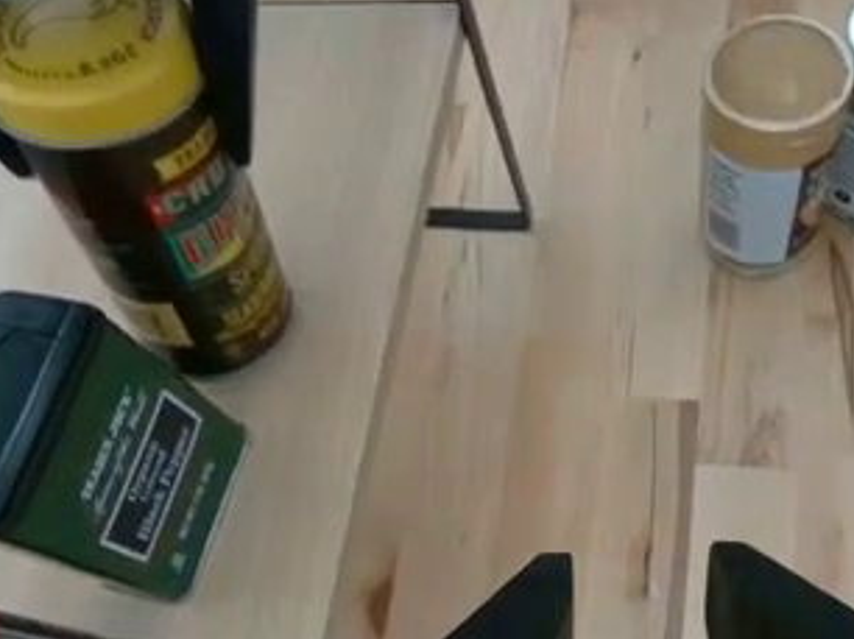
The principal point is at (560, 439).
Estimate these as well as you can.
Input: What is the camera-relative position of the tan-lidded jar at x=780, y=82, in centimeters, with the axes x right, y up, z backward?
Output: (8.6, 14.0, -35.3)
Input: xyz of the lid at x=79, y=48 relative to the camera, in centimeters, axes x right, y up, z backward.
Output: (-10.3, 8.3, -19.2)
